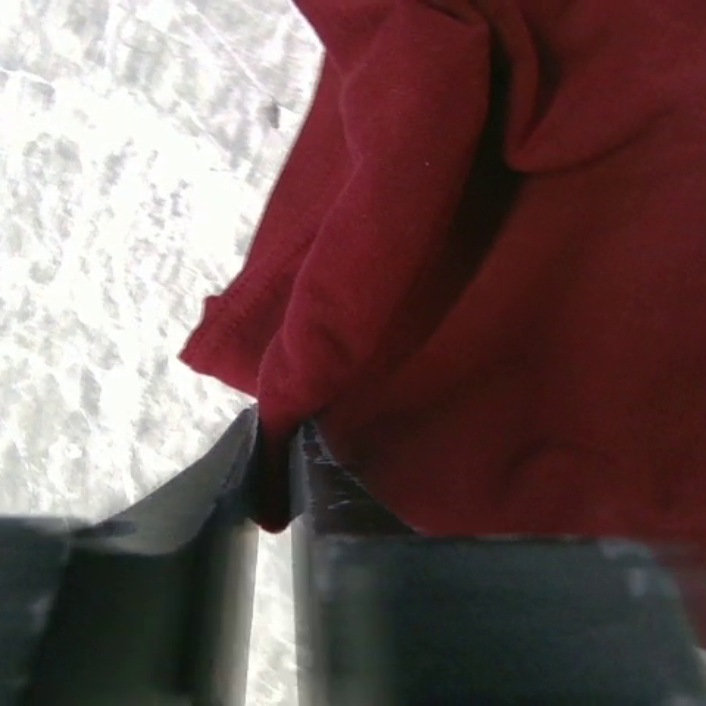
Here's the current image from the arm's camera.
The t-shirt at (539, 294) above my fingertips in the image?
yep
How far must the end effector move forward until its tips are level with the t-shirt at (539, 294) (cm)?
approximately 3.6 cm
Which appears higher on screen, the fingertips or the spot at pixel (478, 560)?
the fingertips
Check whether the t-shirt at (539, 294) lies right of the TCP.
yep
